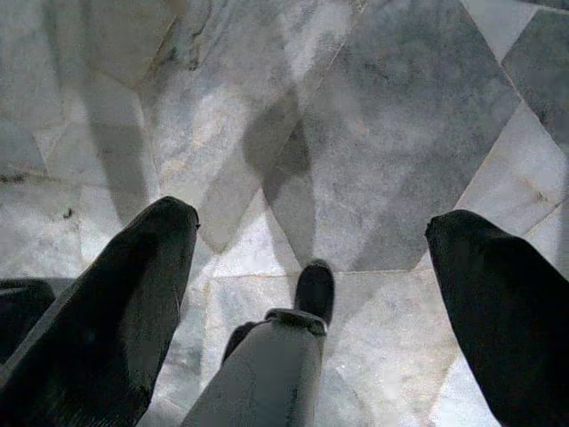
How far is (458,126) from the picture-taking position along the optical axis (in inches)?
23.11

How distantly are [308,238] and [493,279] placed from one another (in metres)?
0.564

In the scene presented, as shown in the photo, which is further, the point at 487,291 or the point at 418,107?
the point at 418,107

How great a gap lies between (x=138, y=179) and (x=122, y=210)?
0.226ft

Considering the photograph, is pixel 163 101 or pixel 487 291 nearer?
pixel 487 291

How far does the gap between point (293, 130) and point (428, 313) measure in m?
0.389

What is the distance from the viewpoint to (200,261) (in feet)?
2.188

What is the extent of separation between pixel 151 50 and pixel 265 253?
43.9cm

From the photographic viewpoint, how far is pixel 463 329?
3.25 inches

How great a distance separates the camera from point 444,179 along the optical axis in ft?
1.944

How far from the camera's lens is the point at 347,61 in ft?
2.008

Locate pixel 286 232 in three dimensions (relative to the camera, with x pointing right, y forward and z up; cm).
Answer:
(0.5, 63.8, -4.0)

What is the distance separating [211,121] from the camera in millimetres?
657

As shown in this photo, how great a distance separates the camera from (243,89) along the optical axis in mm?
645

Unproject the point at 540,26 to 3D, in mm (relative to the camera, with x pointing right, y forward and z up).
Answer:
(405, 565, 291)

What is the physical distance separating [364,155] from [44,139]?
0.632m

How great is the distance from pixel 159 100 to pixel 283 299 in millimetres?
435

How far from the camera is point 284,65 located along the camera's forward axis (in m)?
0.630

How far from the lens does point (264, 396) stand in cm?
18.2

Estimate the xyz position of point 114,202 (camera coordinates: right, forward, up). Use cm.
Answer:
(-33.0, 69.4, 1.5)
